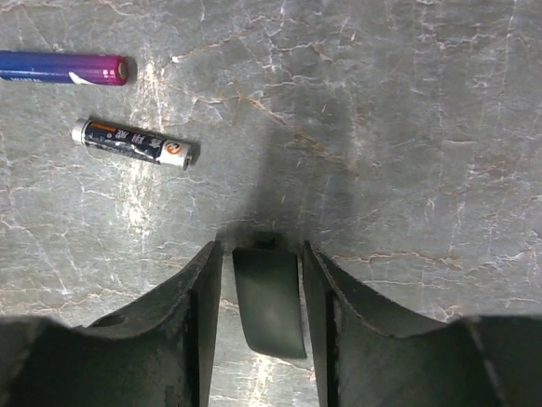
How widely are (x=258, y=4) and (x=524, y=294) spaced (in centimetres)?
16.1

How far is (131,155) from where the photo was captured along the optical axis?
0.133 metres

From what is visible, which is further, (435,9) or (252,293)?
(252,293)

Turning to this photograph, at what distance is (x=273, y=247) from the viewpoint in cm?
15.2

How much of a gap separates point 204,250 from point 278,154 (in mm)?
46

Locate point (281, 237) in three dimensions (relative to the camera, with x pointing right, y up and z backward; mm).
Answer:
(4, -14, -151)

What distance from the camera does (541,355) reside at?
3.3 centimetres

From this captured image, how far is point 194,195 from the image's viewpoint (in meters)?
0.146

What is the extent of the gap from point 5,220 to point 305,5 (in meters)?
0.148

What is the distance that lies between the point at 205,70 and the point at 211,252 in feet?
0.215

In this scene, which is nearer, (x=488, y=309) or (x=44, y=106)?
(x=44, y=106)

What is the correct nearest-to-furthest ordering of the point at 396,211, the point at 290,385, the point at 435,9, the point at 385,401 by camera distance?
the point at 385,401, the point at 435,9, the point at 396,211, the point at 290,385

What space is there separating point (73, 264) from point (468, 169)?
169 millimetres

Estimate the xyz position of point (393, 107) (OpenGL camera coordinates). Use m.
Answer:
(0.045, 0.035, -0.134)

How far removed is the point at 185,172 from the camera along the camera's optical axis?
14.3cm

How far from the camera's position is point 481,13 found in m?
0.124

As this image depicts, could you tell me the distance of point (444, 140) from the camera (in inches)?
5.41

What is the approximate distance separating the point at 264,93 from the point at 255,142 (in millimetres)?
18

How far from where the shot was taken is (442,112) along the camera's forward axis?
0.441 feet

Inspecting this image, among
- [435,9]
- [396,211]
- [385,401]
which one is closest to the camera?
[385,401]

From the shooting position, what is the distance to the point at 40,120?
138mm

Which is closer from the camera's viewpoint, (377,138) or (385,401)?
(385,401)

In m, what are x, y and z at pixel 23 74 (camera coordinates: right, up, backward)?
(-0.086, 0.045, -0.124)
